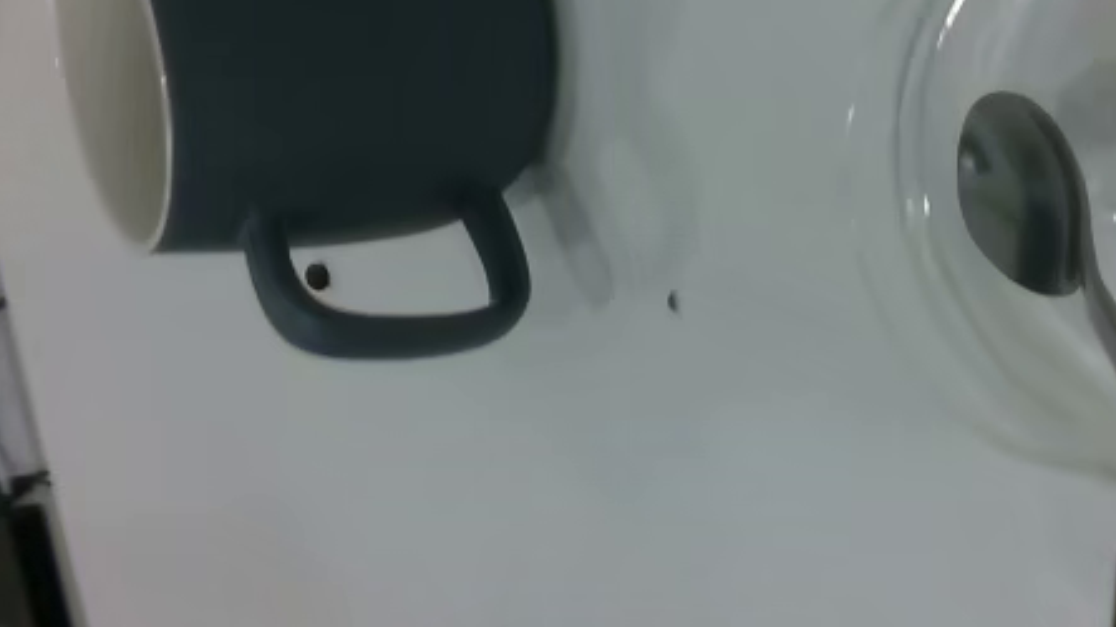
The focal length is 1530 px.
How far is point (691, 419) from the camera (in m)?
0.330
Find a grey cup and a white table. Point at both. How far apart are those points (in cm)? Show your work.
Grey cup: pixel (313, 33), depth: about 30.6 cm
White table: pixel (638, 623), depth: about 36.5 cm
Gap in the image plane: about 14.7 cm
Depth gap = 36.5 - 30.6 = 5.9 cm
Total distance = sqrt(gap in the image plane^2 + depth gap^2) = sqrt(14.7^2 + 5.9^2) = 15.8 cm
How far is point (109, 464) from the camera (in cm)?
75.7
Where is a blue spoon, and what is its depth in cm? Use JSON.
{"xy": [1092, 308], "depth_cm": 22.6}
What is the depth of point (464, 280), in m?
0.406
